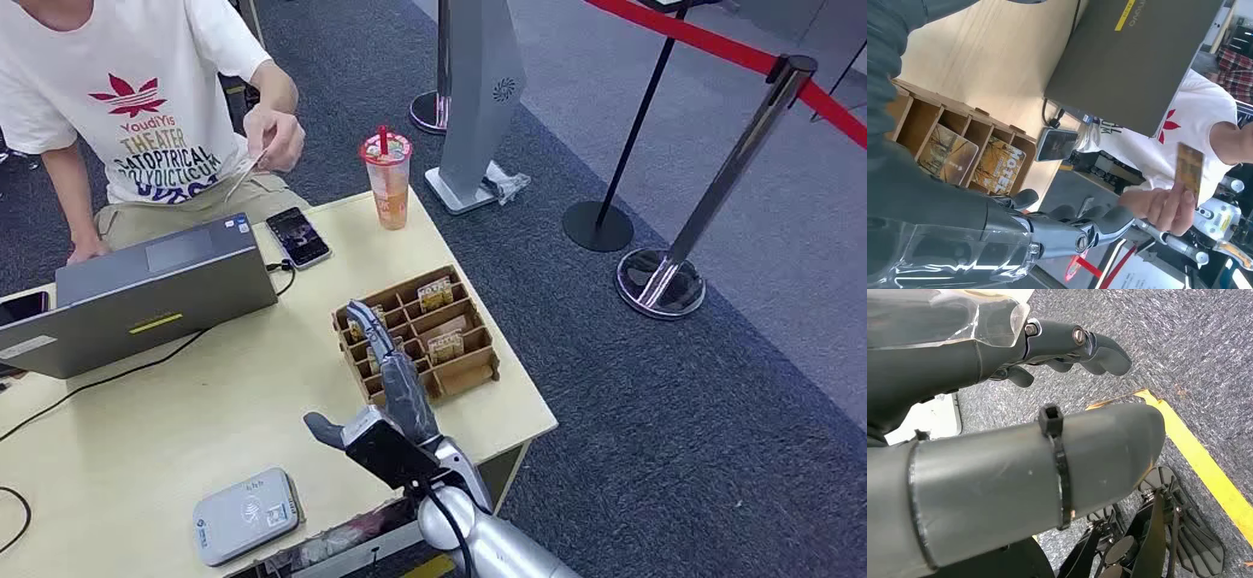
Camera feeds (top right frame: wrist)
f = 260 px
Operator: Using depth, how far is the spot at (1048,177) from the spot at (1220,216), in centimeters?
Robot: 166.1cm
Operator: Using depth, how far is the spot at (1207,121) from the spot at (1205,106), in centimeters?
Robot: 4.4cm
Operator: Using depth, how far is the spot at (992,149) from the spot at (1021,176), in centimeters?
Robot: 4.8cm
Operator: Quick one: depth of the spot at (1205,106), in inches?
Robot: 29.5in
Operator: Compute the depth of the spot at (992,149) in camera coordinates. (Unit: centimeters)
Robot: 30.0cm
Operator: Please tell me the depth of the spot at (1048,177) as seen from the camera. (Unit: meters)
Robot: 0.655m
